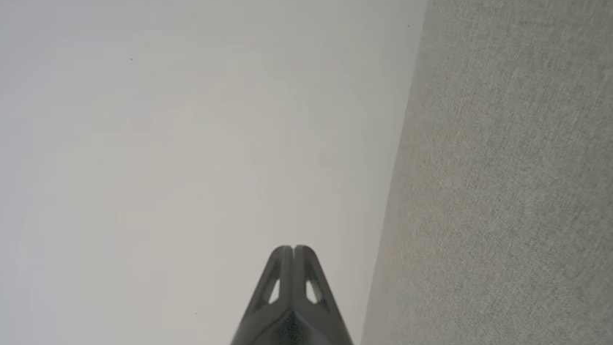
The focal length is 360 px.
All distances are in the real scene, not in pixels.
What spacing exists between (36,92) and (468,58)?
51.6 centimetres

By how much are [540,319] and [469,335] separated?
0.221 ft

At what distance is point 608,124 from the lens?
0.461 ft

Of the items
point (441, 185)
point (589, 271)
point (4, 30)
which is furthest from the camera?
point (4, 30)

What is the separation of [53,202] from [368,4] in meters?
0.543

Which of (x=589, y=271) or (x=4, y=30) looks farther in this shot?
(x=4, y=30)

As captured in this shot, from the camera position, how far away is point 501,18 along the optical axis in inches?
8.33

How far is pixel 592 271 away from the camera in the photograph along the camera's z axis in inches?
5.67

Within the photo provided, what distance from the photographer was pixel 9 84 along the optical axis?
0.456 meters

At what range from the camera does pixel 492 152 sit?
0.699 ft

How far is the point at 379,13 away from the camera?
0.530 meters

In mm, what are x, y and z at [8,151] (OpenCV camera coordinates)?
(-418, -29, 483)

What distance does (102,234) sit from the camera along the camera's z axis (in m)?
0.551

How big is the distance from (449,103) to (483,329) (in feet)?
0.508

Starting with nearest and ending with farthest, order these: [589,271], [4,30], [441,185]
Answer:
[589,271] < [441,185] < [4,30]

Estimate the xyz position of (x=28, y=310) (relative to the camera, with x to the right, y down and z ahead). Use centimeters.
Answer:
(-47.1, 23.4, 57.1)

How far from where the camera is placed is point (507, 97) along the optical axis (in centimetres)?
20.2

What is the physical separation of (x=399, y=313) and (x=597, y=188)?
25.3 centimetres

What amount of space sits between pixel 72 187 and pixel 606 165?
23.52 inches

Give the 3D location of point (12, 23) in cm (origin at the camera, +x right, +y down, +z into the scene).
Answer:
(-36.4, -18.6, 43.3)

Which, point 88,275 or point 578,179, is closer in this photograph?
point 578,179

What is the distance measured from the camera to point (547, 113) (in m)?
0.172
